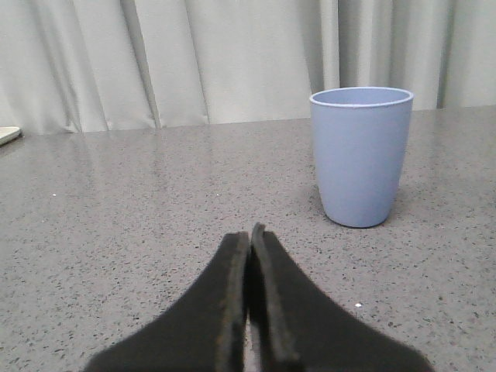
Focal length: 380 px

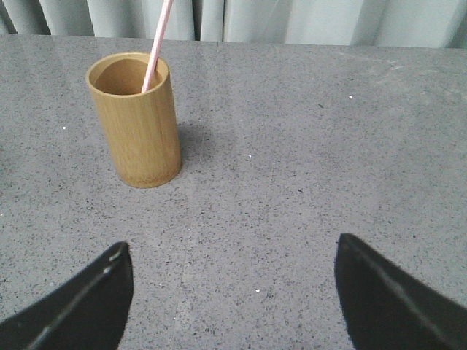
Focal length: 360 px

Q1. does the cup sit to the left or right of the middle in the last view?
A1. Left

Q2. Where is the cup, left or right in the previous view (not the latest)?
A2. Right

